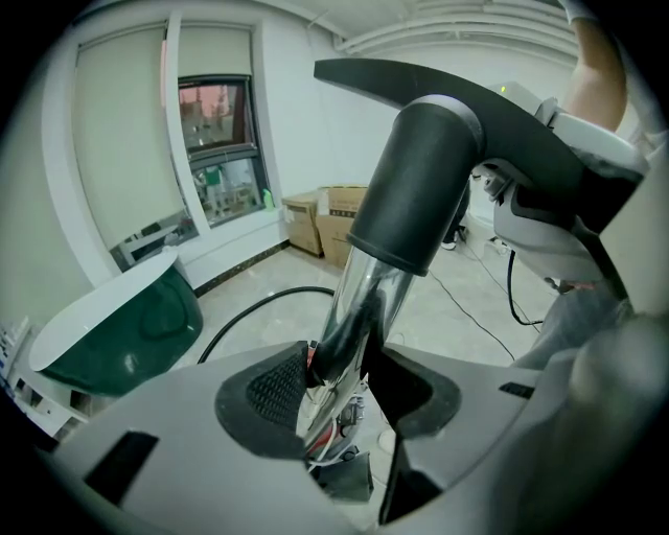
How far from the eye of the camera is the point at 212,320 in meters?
0.932

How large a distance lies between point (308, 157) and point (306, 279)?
4.328 feet

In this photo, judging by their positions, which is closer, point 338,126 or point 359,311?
point 359,311

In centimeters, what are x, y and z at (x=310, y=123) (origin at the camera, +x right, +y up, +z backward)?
(-27.8, 151.6, -136.3)

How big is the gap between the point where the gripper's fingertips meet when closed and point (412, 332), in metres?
0.872

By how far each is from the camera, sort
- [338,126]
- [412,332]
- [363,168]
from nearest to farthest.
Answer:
[412,332] < [338,126] < [363,168]

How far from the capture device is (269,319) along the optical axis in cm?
94.3

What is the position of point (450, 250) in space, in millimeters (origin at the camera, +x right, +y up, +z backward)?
(1163, 140, -1419)

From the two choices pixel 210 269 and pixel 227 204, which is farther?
pixel 227 204

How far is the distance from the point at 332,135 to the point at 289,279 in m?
1.782

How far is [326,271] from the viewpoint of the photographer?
1.320 meters

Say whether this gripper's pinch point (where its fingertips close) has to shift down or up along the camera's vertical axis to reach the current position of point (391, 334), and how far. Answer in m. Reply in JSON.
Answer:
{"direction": "down", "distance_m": 0.341}

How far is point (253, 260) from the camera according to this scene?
1459 mm

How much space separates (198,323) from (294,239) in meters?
1.118

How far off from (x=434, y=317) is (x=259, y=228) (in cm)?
159.8

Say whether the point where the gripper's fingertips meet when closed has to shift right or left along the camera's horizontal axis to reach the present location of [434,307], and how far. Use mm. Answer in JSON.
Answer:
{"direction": "right", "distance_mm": 625}

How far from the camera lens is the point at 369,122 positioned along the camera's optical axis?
1716 mm

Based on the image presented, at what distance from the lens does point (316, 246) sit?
54.05 inches

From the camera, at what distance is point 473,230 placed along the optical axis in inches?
52.08

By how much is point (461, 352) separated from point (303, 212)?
1429mm

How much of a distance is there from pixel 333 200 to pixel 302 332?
857 mm

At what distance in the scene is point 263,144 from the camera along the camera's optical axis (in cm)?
125.8

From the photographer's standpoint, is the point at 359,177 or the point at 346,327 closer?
the point at 346,327

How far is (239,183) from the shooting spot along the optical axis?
4.428ft

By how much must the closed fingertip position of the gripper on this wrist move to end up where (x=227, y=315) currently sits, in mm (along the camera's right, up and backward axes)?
(-794, -316, -865)

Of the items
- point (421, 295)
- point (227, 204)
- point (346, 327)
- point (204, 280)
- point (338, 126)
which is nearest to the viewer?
point (346, 327)

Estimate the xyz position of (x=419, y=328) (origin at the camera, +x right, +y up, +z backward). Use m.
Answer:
(0.477, -0.374, -0.811)
